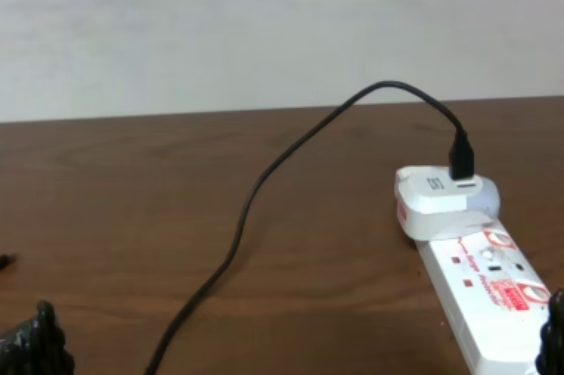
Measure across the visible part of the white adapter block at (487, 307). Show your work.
Physical span ≈ 6.3 cm
Edge pixels: (451, 323), (542, 284)
Span in the image = √((542 − 451)² + (323 − 284)²) = 99 px
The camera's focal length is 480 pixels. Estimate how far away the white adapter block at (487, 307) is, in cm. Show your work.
Distance from the camera = focal length × physical span / span in the image = 480 × 6.3 / 99 = 30.5 cm
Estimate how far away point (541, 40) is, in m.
0.588
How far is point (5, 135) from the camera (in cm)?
59.1
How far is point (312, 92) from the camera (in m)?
0.611
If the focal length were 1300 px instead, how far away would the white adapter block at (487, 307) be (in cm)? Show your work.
Distance from the camera = focal length × physical span / span in the image = 1300 × 6.3 / 99 = 82.7 cm
